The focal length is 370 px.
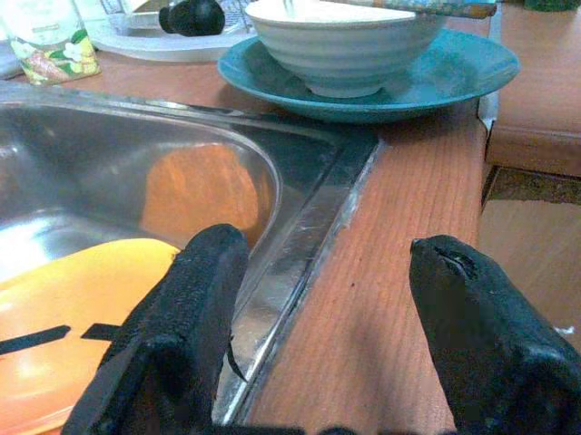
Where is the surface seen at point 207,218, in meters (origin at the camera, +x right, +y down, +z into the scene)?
(-0.083, -0.001, 0.346)

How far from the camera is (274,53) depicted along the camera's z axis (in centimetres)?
27.3

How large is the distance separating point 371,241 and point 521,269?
11.32 inches

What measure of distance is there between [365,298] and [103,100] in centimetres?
32.1

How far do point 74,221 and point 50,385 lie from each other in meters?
0.217

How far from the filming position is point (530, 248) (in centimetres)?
36.4

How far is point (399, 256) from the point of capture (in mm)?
178

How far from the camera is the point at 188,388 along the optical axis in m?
0.062

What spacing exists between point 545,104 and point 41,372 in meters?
0.444

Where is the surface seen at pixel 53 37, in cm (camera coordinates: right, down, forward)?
(-25.6, -19.4, 38.2)

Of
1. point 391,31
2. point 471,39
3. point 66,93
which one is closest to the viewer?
point 391,31

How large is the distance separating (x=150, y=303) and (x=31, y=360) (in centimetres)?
27.4

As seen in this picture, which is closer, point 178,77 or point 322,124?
point 322,124

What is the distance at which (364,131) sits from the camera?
0.262m

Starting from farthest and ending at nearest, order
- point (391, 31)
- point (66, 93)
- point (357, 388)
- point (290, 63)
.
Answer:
point (66, 93), point (290, 63), point (391, 31), point (357, 388)

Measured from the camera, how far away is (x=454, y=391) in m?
0.077

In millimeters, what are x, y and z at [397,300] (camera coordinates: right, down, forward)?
(45, 35, 159)

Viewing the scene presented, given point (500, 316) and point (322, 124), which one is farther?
point (322, 124)

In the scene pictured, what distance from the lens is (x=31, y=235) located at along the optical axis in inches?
15.78

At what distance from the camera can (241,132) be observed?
0.904 ft

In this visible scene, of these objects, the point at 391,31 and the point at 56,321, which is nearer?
the point at 391,31

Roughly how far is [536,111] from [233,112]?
9.70 inches

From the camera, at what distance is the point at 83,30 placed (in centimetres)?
40.4
